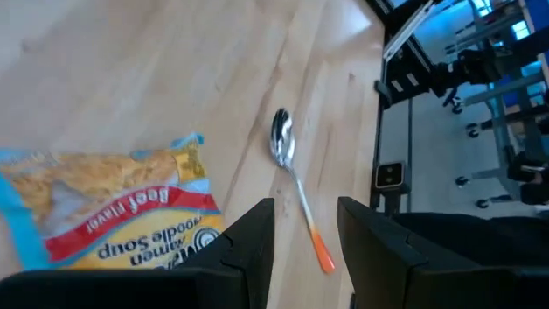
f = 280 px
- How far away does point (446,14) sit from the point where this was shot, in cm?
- 467.5 centimetres
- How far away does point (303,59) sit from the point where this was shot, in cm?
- 42.3 centimetres
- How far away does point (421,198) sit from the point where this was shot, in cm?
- 258.6 centimetres
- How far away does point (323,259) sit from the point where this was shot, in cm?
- 34.3 centimetres
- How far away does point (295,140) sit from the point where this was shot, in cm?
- 36.6 centimetres
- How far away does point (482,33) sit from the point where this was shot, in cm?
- 418.5 centimetres
